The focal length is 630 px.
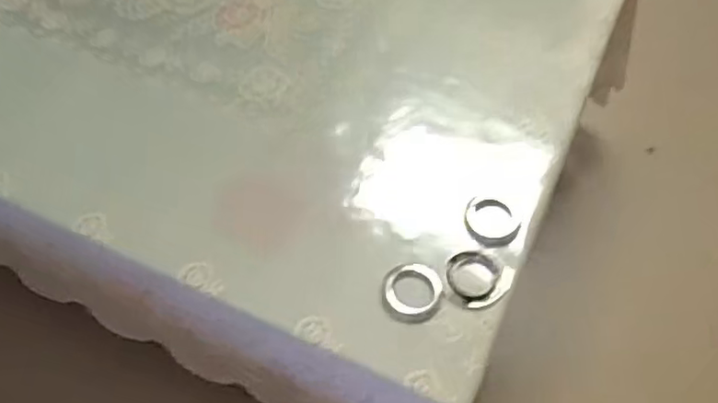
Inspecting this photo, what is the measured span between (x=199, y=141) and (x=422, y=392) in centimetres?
42.1

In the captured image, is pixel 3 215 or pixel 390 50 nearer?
pixel 3 215

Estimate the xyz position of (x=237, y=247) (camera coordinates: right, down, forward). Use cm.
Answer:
(-14.9, 5.7, 77.9)

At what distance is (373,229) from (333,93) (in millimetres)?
187

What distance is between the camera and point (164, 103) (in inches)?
32.68

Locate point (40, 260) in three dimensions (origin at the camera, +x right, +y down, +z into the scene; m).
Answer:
(-0.437, 0.081, 0.869)

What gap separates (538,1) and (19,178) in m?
0.875

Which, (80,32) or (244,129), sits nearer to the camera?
(244,129)

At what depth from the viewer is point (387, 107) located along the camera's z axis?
807mm

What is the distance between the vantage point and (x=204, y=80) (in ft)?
2.796

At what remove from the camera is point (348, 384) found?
0.662 meters

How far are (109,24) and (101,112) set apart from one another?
0.618 ft

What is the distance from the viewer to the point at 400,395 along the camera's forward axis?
24.39 inches

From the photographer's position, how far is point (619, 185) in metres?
1.348

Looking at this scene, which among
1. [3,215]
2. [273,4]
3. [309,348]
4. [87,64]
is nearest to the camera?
[309,348]

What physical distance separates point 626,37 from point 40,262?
0.922 m

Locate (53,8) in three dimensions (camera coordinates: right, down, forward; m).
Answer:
(-0.448, -0.283, 0.931)

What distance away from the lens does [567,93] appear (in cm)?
113.3

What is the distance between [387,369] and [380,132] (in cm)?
30.6

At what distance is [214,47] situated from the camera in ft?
2.911

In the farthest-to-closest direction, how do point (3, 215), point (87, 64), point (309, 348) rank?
point (87, 64) > point (3, 215) > point (309, 348)

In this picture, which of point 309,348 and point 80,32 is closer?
point 309,348

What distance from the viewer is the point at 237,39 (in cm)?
89.6
